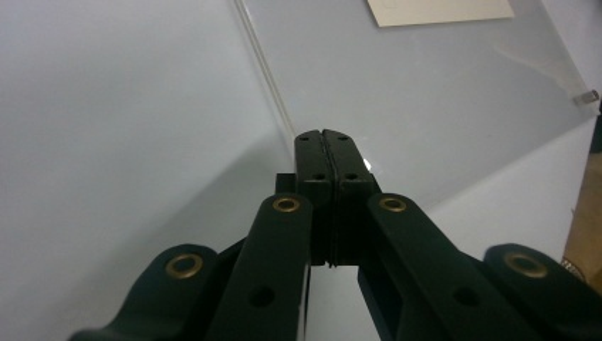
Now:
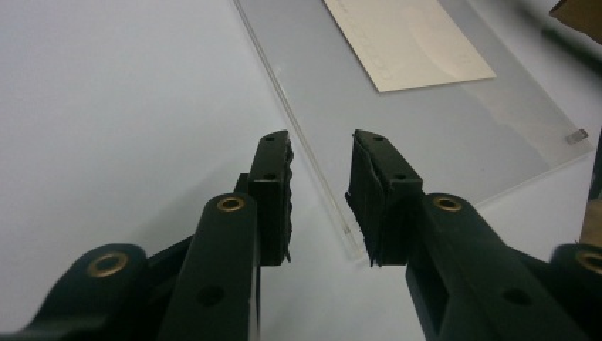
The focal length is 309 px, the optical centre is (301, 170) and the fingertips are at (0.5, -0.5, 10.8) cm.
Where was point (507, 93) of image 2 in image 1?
[522, 37]
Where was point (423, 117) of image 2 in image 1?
[430, 65]
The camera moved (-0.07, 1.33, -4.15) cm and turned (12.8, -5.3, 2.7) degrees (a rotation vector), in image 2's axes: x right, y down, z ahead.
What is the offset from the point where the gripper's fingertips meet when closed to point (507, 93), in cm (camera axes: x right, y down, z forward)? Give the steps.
Match in image 1: (522, 37)
Lens distortion: small
Corrected for the turn = (522, 37) rotated by (-12.8, 5.3, -2.7) degrees = (545, 96)
Parallax in x = 545 - 507 = 38 px
Pixels from centre = 545 - 301 = 244 px
Depth = (focal length * move right - pixels from centre * move ahead) / parallax = (309 * (-0.07) - 244 * (-4.15)) / 38 = (-21.63 - (-1012.6)) / 38 = 990.97 / 38 = 26.1 cm
Right of the camera ~ 17.6 cm
Down from the camera ~ -6.6 cm
Offset = (right, down, depth) - fingertips = (17.6, -6.6, 26.1) - (0.5, -0.5, 10.8) = (17.1, -6.1, 15.3) cm
If I closed now, would that point be between the fingertips? no
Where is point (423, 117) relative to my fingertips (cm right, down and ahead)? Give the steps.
Match in image 1: (430, 65)
Lens distortion: small
Corrected for the turn = (430, 65) rotated by (-12.8, 5.3, -2.7) degrees = (454, 128)
Parallax in x = 454 - 423 = 31 px
Pixels from centre = 454 - 301 = 153 px
Depth = (focal length * move right - pixels from centre * move ahead) / parallax = (309 * (-0.07) - 153 * (-4.15)) / 31 = (-21.63 - (-634.95)) / 31 = 613.32 / 31 = 19.8 cm
Right of the camera = (x - centre x) * depth / focal length = (423 - 301) * 19.8 / 309 = 7.8 cm
Down from the camera = (y - centre y) * depth / focal length = (117 - 170) * 19.8 / 309 = -3.4 cm
Offset = (right, down, depth) - fingertips = (7.8, -3.4, 19.8) - (0.5, -0.5, 10.8) = (7.3, -2.9, 9.0) cm
If I closed now, would that point be between the fingertips? no
